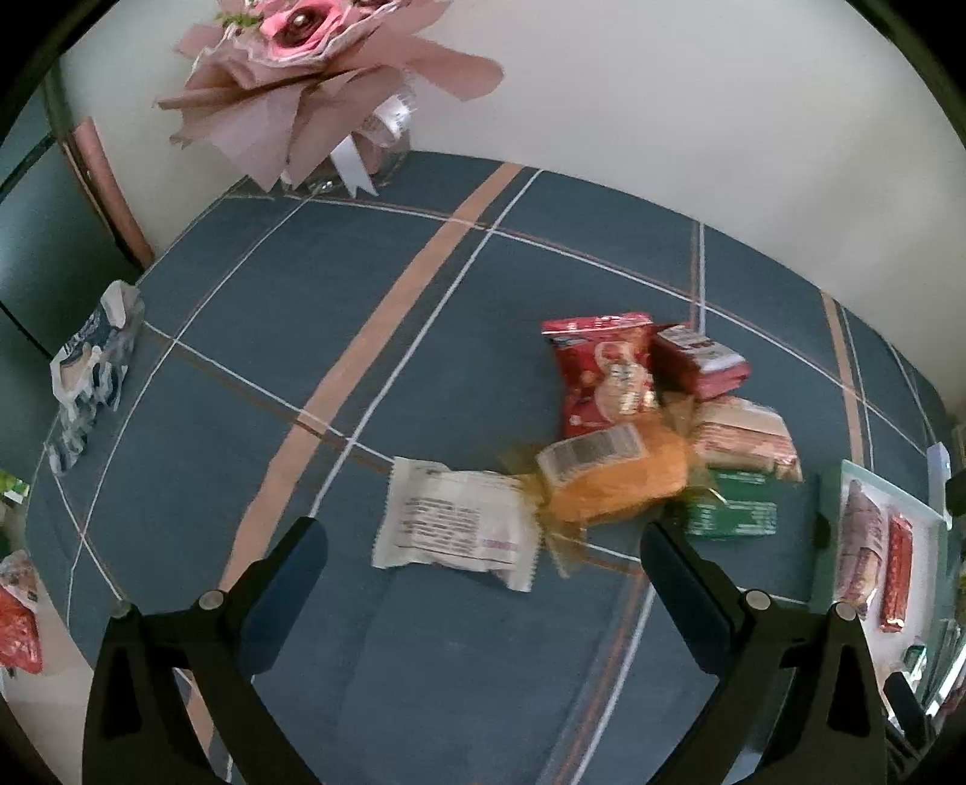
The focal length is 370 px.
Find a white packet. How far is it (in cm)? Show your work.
Pixel: (471, 522)
Opposite edges: (453, 567), (468, 471)
Apparent size = sqrt((468 - 453)^2 + (567 - 471)^2) = 97 px
Physical size: about 5.0 cm
Distance from the camera = focal length * physical size / apparent size = 370 * 5.0 / 97 = 19.1 cm
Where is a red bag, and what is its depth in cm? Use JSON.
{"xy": [602, 352], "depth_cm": 20.1}
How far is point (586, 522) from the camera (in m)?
0.170
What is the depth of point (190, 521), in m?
0.190
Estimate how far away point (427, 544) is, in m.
0.176
